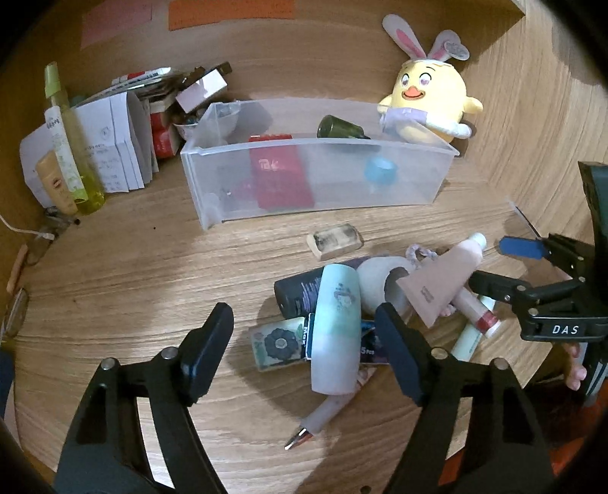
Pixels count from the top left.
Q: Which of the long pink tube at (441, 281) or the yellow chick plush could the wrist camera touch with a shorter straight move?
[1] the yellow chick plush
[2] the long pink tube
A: 2
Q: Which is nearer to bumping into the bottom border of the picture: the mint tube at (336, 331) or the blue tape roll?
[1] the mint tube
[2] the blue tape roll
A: 1
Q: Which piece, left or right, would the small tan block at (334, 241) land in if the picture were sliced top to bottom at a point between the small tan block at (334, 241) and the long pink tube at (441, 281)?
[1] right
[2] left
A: 2
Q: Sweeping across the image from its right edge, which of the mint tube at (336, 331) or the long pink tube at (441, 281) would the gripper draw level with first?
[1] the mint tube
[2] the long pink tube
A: 2
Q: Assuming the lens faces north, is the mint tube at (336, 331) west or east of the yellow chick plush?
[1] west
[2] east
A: 1
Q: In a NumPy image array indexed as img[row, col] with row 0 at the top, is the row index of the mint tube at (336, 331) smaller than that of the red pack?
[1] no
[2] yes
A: 1
